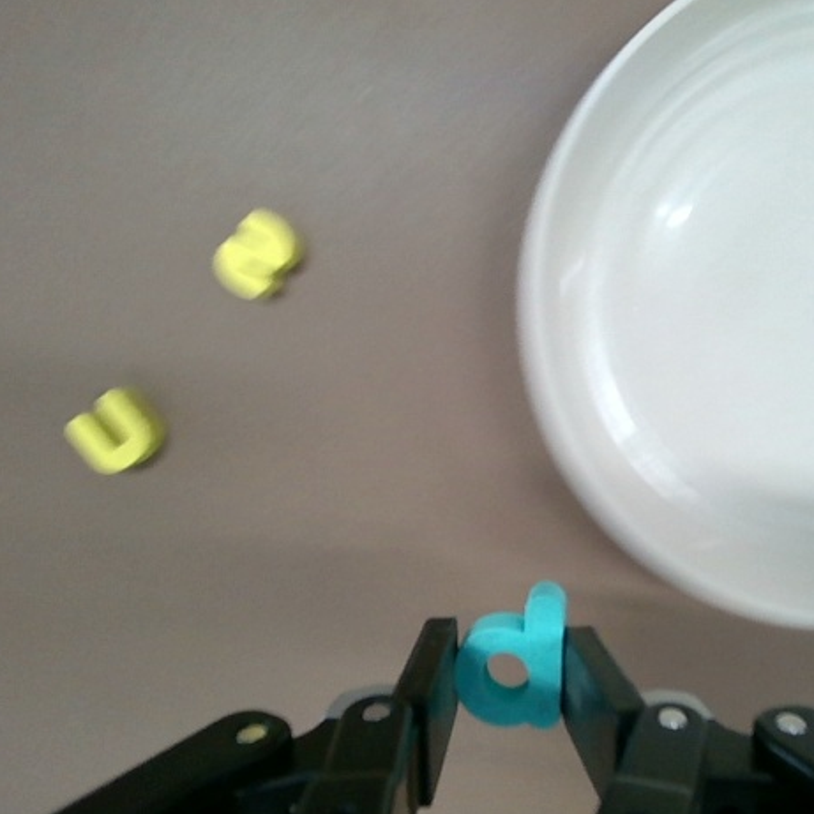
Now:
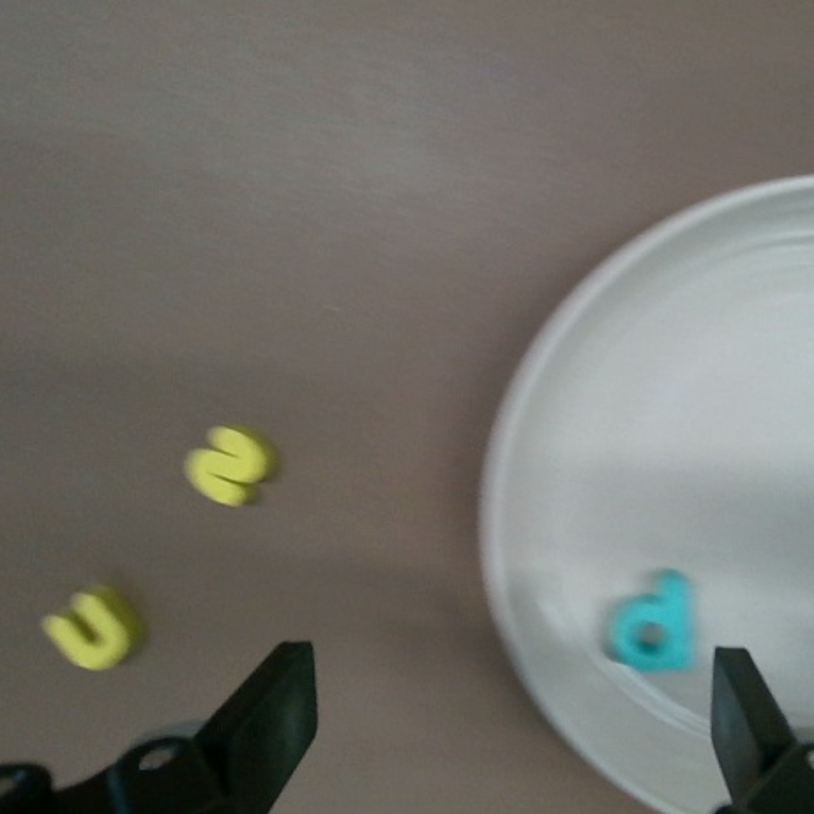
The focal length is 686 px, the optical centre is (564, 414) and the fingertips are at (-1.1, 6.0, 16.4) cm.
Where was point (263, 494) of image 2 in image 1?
[290, 287]
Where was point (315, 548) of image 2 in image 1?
[343, 344]
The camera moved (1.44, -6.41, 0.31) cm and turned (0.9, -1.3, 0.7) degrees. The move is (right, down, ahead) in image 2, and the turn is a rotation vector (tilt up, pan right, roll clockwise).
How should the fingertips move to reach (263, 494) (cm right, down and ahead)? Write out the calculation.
Same point in image 1: (290, 287)
Lens distortion: small
With the camera's turn undone = (290, 287) rotated by (-0.9, 1.3, -0.7) degrees = (307, 302)
Disparity in y = 302 - 494 = -192 px
Pixels from centre = 302 - 414 = -112 px
Depth = (focal length * move down - pixels from centre * move ahead) / disparity = (686 * (-6.41) - (-112) * 0.31) / (-192) = (-4397.26 - (-34.72)) / (-192) = -4362.54 / (-192) = 22.7 cm
Right of the camera = (x - centre x) * depth / focal length = (263 - 564) * 22.7 / 686 = -10.0 cm
Down from the camera = (y - centre y) * depth / focal length = (494 - 414) * 22.7 / 686 = 2.6 cm
From the fingertips = (right, down, depth) - fingertips = (-10.0, 2.6, 22.7) - (-1.1, 6.0, 16.4) = (-8.9, -3.4, 6.3) cm
Between the fingers? no
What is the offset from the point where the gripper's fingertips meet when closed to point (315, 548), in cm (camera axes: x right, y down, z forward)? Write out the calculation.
Same point in image 1: (343, 344)
Lens distortion: small
With the camera's turn undone = (343, 344) rotated by (-0.9, 1.3, -0.7) degrees = (360, 358)
Disparity in y = 358 - 548 = -190 px
Pixels from centre = 358 - 414 = -56 px
Depth = (focal length * move down - pixels from centre * move ahead) / disparity = (686 * (-6.41) - (-56) * 0.31) / (-190) = (-4397.26 - (-17.36)) / (-190) = -4379.9 / (-190) = 23.1 cm
Right of the camera = (x - centre x) * depth / focal length = (315 - 564) * 23.1 / 686 = -8.4 cm
Down from the camera = (y - centre y) * depth / focal length = (548 - 414) * 23.1 / 686 = 4.5 cm
From the fingertips = (right, down, depth) - fingertips = (-8.4, 4.5, 23.1) - (-1.1, 6.0, 16.4) = (-7.3, -1.5, 6.7) cm
Between the fingers? no
